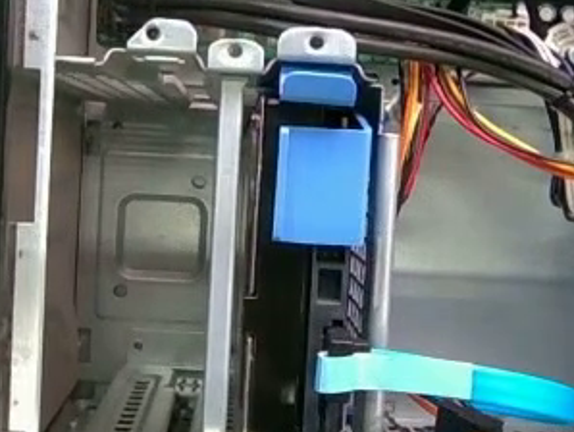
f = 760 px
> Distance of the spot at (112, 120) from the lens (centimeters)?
31.7 centimeters.
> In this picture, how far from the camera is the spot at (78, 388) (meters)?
0.318 meters.
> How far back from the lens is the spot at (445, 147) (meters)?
0.331 meters.
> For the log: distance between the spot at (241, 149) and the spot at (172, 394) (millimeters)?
148 millimeters.
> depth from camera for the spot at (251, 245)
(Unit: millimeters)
176 millimeters.
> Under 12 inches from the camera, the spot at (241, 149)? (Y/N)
Y.
